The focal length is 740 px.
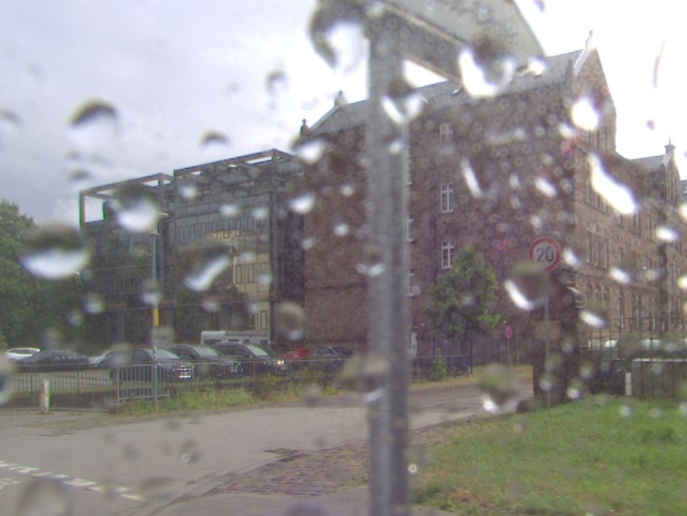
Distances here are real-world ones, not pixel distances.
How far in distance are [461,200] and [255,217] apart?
775 inches

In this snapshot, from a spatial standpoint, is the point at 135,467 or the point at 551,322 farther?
the point at 551,322

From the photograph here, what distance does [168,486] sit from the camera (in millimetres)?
8008

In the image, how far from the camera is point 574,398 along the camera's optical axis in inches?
556

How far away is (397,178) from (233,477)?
6.55 meters

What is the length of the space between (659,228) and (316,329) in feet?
109

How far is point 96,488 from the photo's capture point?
790 cm

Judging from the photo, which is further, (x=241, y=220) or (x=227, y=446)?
(x=241, y=220)

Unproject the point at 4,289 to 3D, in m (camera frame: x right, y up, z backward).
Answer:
(-28.51, -2.76, -65.89)

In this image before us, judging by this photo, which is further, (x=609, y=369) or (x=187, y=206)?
(x=187, y=206)

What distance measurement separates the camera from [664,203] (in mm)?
65919

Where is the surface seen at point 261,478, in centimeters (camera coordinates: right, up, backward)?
(-94, -246, -847)

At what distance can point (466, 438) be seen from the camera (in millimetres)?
10443

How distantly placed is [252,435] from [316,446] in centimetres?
174

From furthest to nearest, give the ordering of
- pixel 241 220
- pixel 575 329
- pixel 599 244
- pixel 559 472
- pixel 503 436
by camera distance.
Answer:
pixel 241 220, pixel 599 244, pixel 575 329, pixel 503 436, pixel 559 472

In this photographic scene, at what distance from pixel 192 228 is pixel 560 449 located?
60.9 m

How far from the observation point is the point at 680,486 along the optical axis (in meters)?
6.45

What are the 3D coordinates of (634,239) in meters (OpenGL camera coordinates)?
(23.97, 1.58, -59.03)

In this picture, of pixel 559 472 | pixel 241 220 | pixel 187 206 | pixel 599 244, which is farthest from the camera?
pixel 187 206

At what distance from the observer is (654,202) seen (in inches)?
2553

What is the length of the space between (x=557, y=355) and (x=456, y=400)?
4.52 m

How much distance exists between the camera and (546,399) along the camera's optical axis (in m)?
12.6

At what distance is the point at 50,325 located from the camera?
67.9 metres
